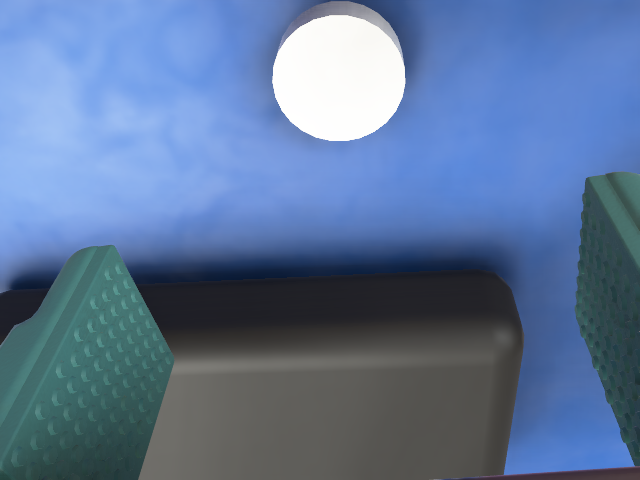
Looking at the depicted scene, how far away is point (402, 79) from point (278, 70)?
0.037 m

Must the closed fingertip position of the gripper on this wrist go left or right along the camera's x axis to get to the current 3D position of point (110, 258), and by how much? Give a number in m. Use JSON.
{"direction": "left", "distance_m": 0.050}

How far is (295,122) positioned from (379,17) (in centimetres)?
4.0

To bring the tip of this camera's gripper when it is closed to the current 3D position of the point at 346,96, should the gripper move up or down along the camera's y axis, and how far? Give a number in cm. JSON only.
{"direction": "up", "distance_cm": 5.2}

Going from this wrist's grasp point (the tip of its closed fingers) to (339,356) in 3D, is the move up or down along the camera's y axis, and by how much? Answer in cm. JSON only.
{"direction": "down", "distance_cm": 3.2}

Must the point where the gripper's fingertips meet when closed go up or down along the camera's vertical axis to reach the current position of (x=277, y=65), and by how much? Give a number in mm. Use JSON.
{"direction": "up", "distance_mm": 61}

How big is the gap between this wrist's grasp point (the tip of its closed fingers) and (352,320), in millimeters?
87

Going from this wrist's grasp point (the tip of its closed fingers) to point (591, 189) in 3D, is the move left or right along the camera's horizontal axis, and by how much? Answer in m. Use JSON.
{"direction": "right", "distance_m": 0.043}

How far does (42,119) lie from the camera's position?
0.208 metres

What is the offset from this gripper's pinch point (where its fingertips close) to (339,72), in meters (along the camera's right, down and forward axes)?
(-0.001, -0.058, 0.046)

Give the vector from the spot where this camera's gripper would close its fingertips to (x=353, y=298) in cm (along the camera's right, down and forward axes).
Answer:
(0.6, 1.3, 9.2)

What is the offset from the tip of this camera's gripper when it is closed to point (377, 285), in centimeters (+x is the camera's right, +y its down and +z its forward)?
(1.5, 0.8, 9.6)

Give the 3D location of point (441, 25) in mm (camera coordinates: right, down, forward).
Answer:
(37, -65, 181)

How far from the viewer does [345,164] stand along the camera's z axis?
0.213 metres

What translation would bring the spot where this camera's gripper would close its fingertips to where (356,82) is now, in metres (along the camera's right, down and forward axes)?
(0.004, -0.056, 0.048)

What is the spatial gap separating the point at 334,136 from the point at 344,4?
39 millimetres

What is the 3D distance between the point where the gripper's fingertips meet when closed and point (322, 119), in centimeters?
7.4

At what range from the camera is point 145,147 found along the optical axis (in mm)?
213

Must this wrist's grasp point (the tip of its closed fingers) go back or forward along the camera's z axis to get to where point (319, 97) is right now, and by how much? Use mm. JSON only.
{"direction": "forward", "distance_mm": 52}

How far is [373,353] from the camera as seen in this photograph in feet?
0.691
